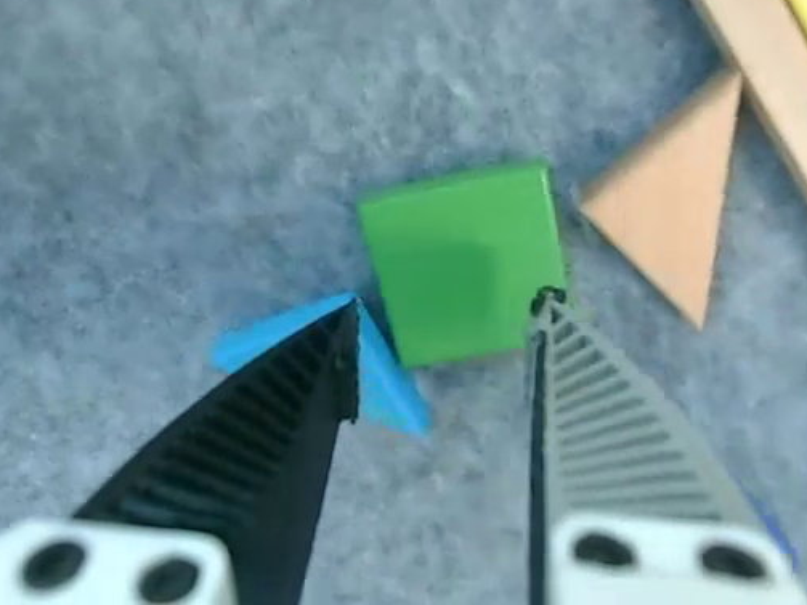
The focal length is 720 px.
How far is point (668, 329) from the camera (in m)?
0.14
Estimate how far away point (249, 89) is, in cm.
13.9
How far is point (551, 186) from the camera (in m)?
0.13
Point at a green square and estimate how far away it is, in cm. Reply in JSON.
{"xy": [461, 255], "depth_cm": 13.4}
